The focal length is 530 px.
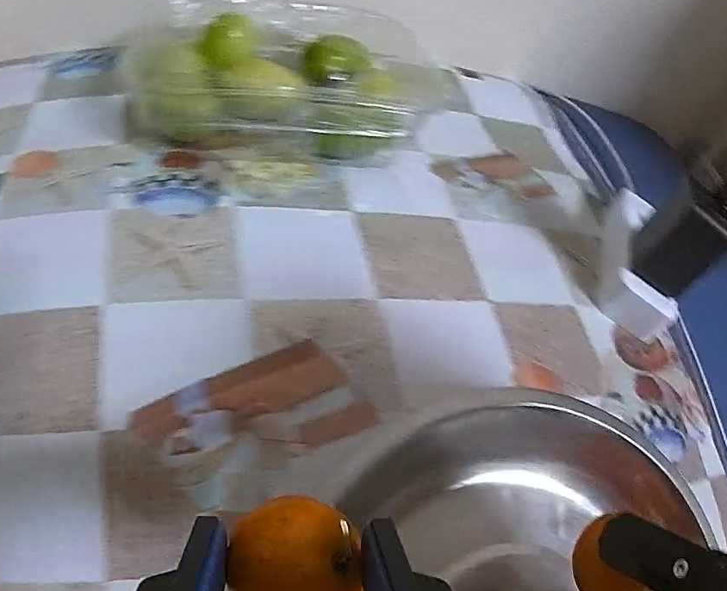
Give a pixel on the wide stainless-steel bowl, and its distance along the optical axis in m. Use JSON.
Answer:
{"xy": [501, 423], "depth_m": 0.217}

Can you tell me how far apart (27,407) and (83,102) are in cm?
22.7

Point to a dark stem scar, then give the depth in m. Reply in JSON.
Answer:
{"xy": [344, 561], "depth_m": 0.106}

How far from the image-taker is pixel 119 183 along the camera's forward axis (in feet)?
0.888

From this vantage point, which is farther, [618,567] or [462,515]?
[462,515]

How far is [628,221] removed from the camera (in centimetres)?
34.1

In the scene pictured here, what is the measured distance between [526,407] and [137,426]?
0.165 meters

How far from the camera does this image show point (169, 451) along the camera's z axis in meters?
0.195

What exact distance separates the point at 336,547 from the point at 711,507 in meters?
0.279

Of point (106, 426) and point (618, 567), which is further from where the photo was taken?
point (106, 426)

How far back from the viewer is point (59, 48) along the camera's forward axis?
0.347 m

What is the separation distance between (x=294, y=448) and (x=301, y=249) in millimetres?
108

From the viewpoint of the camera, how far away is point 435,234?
0.311m

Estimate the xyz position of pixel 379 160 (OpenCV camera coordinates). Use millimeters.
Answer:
(12, -88, 339)

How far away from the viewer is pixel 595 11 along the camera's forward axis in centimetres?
43.1

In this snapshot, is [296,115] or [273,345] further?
[296,115]

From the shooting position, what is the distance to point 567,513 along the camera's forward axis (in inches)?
8.94

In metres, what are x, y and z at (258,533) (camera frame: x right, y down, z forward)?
(-0.022, 0.052, 0.105)

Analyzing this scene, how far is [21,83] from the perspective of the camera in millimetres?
316
